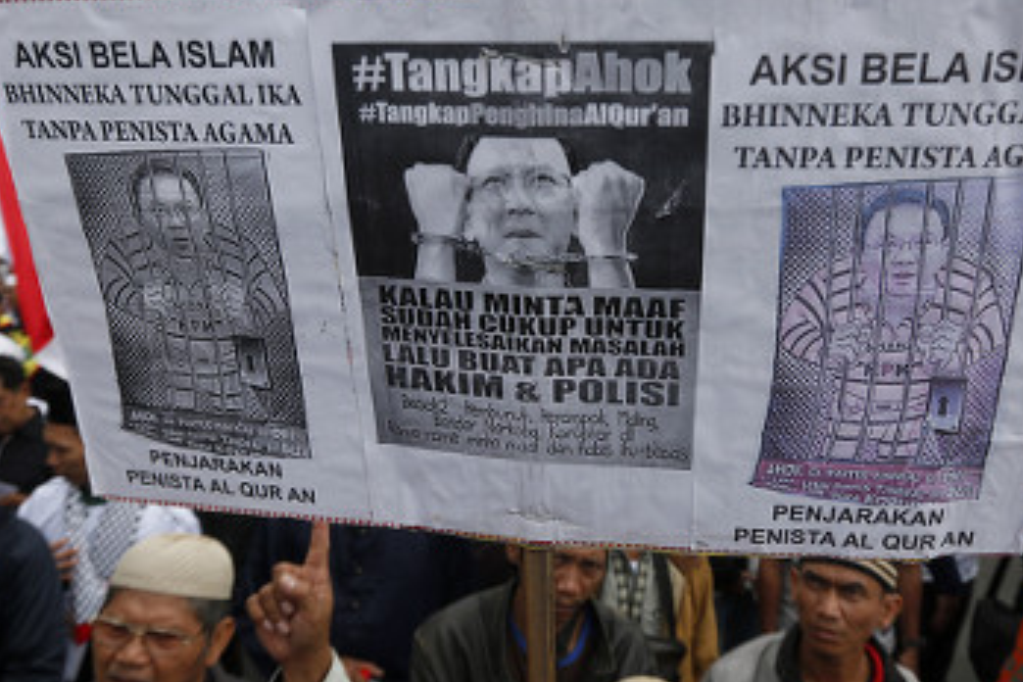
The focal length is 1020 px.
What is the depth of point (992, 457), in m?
1.020
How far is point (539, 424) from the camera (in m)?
1.060
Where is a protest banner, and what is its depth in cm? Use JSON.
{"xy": [580, 245], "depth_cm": 99.3}
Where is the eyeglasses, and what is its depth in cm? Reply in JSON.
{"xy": [145, 633], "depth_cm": 138.2}
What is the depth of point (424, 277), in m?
1.039
